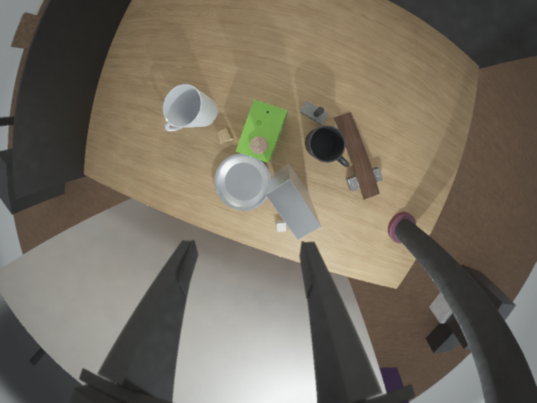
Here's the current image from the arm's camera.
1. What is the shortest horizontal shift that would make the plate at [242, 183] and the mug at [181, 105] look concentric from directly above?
20.6 centimeters
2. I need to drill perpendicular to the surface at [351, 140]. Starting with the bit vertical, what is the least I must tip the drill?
9°
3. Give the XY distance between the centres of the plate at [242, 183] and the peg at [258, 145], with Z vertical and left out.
10.4 centimeters
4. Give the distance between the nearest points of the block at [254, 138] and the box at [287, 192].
3.1 centimeters
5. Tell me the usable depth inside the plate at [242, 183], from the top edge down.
1.4 centimeters
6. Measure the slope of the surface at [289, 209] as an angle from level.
0°
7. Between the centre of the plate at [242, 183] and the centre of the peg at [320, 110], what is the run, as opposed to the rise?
24.1 centimeters
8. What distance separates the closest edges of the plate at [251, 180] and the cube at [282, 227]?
6.1 centimeters
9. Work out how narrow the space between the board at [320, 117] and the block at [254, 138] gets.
2.9 centimeters
